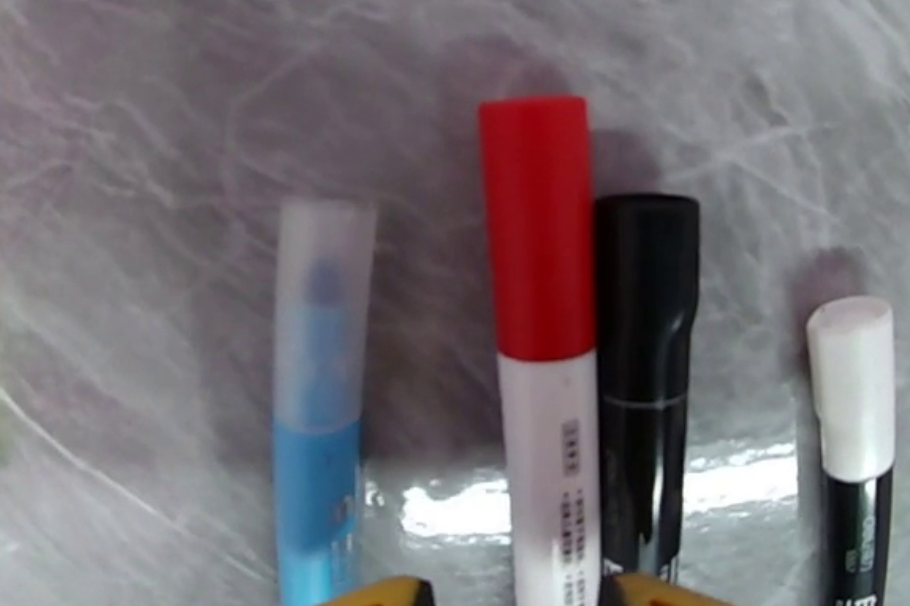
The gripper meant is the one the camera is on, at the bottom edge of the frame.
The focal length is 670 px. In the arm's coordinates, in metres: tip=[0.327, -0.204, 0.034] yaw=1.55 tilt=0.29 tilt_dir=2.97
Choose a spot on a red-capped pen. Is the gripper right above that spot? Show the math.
Red-capped pen: at (549, 440)
Where the gripper would land: (531, 547)
Gap right in the picture ≈ 0.003 m
Gap up in the picture ≈ 0.020 m
Picture right, in the arm's axes = (cos(yaw), sin(yaw)) = (cos(1.55), sin(1.55)) = (0.021, 1.000)
Picture up, in the arm's axes = (-sin(yaw), cos(yaw)) = (-1.000, 0.021)
Move = gap right × picture right + gap up × picture up = 0.003 × (0.021, 1.000) + 0.020 × (-1.000, 0.021) = (-0.020, 0.003) m
Goal = tip + move = (0.327, -0.204) + (-0.020, 0.003) = (0.307, -0.201) m
Length of the move = √((-0.020)² + 0.003²) = 0.02022 m
Lined up (within 0.02 m)? 0.02022 ≥ 0.02, so no
